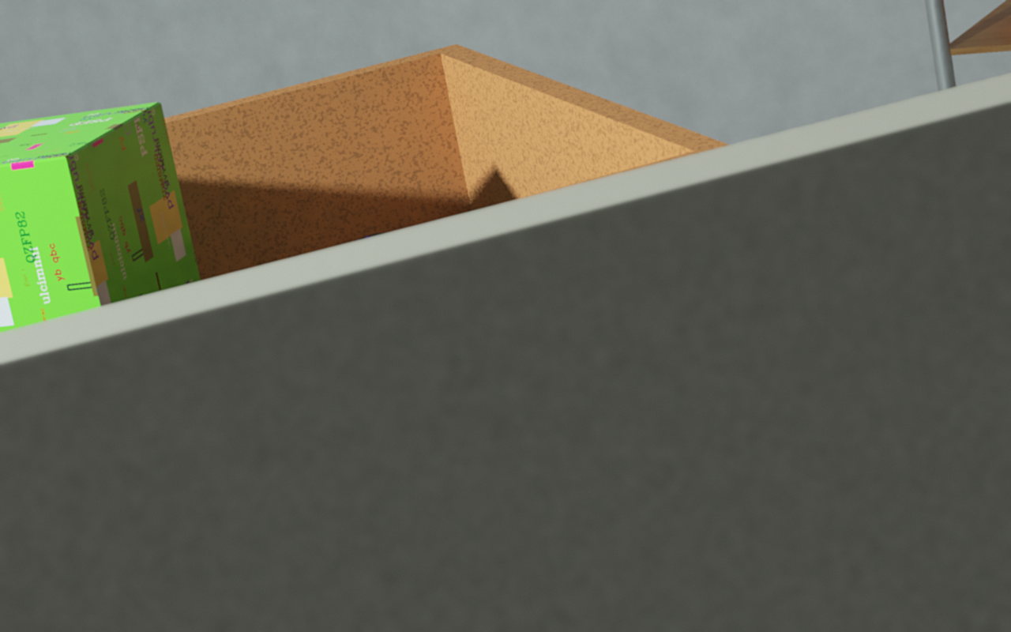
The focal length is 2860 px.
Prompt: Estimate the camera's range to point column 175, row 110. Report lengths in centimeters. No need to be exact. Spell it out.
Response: three hundred ninety-four centimetres

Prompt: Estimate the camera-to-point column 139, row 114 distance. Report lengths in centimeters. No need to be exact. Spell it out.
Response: one hundred seven centimetres

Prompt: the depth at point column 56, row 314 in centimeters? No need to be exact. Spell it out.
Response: one hundred three centimetres

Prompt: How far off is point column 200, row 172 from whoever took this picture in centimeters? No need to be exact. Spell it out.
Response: one hundred twenty centimetres

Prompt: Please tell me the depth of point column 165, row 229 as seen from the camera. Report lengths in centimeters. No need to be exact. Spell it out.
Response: one hundred nine centimetres

